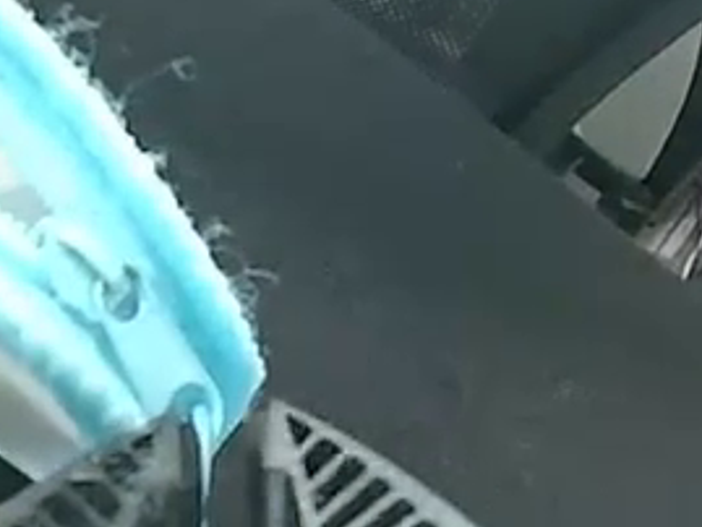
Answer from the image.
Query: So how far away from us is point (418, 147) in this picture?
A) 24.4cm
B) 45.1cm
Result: B)
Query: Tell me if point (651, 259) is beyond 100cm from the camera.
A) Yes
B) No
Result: B)
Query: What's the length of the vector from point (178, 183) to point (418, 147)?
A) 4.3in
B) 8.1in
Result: A)
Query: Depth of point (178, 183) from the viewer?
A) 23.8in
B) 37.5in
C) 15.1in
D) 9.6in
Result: C)
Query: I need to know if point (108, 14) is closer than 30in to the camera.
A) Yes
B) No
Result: A)
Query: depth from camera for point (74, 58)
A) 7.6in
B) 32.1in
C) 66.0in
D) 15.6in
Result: D)
